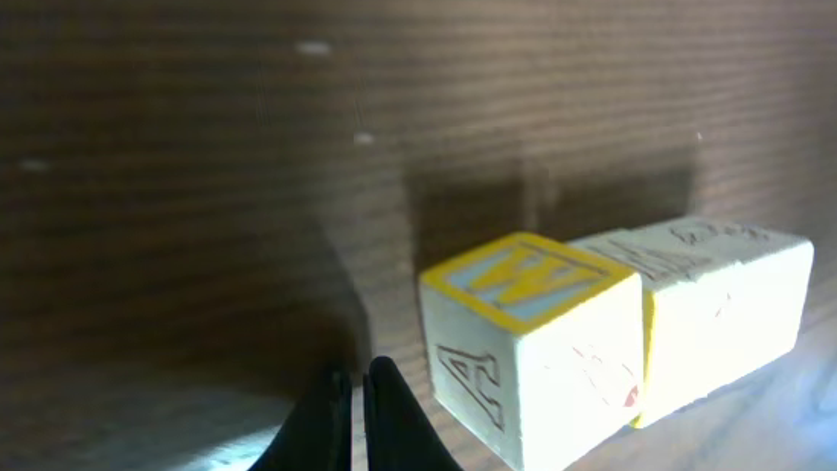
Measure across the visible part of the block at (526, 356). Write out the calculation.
Real size: about 4.0 cm
Opposite edges: (430, 368), (641, 342)
Apparent size = sqrt((641 - 430)^2 + (368 - 342)^2) = 213 px
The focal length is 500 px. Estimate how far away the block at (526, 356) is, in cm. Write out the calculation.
Distance from the camera = focal length * real size / apparent size = 500 * 4.0 / 213 = 9.4 cm
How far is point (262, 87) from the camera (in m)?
0.080
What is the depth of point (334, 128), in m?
0.087
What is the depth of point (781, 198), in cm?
17.1
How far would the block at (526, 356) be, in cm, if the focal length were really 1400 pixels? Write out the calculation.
Distance from the camera = focal length * real size / apparent size = 1400 * 4.0 / 213 = 26.3 cm
